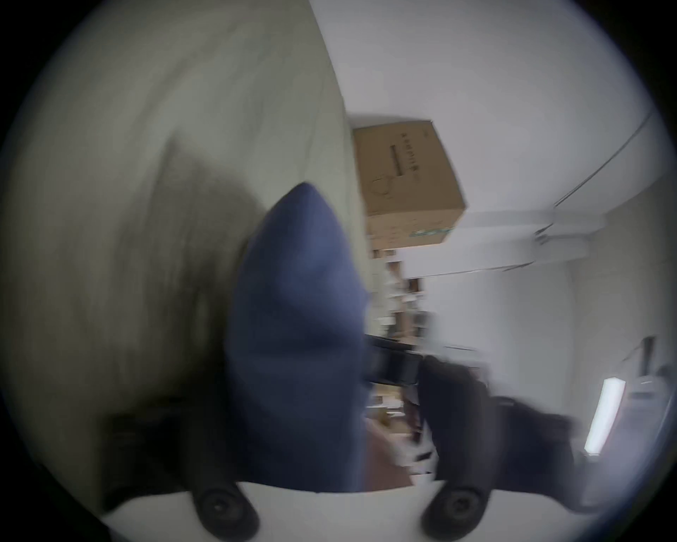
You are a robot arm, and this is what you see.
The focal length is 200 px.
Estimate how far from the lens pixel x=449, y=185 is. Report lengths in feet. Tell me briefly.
Roughly 2.6 ft.
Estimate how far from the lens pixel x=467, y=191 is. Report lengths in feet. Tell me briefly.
Roughly 5.1 ft.
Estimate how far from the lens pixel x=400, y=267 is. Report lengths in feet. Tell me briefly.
Roughly 6.4 ft.
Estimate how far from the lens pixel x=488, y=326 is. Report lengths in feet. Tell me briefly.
Roughly 10.3 ft.
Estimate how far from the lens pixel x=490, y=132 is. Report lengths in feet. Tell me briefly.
Roughly 2.7 ft.
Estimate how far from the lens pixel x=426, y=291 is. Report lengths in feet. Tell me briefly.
Roughly 11.6 ft.
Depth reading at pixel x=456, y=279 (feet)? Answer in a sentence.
Pixel x=456, y=279 sits about 11.3 ft away.
